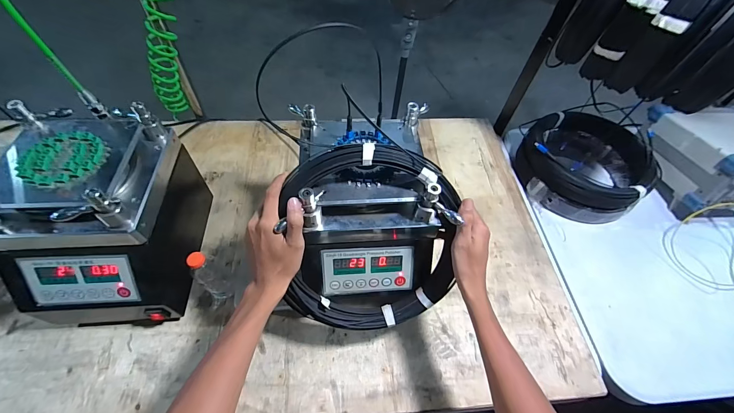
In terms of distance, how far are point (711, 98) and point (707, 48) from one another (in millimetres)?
97

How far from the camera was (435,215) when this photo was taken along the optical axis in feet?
1.541

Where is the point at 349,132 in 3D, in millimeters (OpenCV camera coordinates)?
(-28, -119, 497)

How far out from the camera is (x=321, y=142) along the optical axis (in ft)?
1.663

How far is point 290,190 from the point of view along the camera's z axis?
42.0cm

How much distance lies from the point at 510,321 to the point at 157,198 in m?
0.688

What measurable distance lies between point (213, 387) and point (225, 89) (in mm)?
2240

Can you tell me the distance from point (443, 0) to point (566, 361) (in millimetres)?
1347

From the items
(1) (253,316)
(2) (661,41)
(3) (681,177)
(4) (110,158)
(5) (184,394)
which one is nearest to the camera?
(5) (184,394)

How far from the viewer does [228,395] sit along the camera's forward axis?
343mm

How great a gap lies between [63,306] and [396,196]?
0.560 m

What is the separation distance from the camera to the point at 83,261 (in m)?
0.470

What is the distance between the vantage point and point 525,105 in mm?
2072

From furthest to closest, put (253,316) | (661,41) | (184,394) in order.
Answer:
(661,41), (253,316), (184,394)

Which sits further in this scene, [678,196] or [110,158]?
[678,196]

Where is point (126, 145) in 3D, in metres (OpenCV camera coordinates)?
(-0.380, -0.096, 0.487)

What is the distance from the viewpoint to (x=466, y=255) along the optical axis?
0.447 meters

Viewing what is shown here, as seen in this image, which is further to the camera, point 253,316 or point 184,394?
point 253,316

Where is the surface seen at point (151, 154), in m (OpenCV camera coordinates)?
(-0.360, -0.086, 0.515)

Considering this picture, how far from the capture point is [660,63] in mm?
548

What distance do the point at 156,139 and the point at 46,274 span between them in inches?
10.19

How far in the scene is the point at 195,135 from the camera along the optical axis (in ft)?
2.866

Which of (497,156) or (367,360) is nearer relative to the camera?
(367,360)
